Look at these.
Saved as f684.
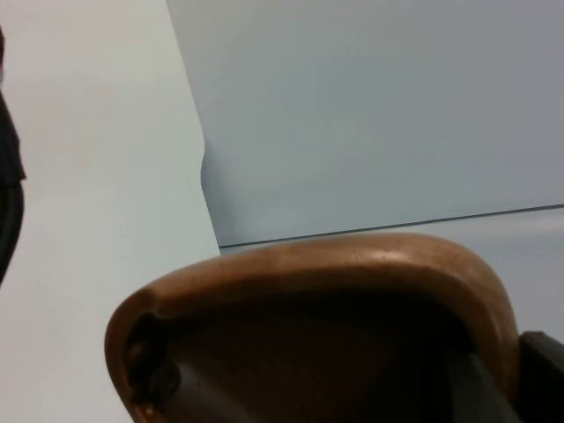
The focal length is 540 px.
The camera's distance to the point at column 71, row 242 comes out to 46.6 cm.
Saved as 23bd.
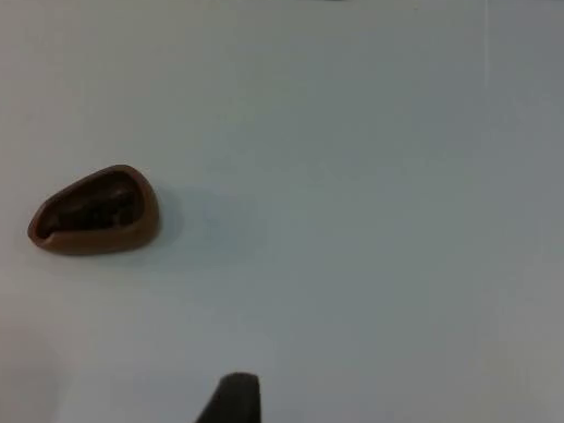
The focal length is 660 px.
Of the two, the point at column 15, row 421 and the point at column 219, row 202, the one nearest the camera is the point at column 15, row 421.
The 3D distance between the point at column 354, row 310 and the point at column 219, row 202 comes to 14.6 cm.
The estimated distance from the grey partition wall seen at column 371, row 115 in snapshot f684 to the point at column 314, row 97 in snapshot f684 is 6.4 cm.
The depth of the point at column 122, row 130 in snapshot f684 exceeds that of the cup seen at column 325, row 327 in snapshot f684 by 41.7 cm.
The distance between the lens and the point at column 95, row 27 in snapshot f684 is 51.8 cm.
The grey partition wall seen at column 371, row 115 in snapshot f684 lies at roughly 54.0 cm from the camera.
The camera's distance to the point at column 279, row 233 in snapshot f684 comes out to 62.3 cm.
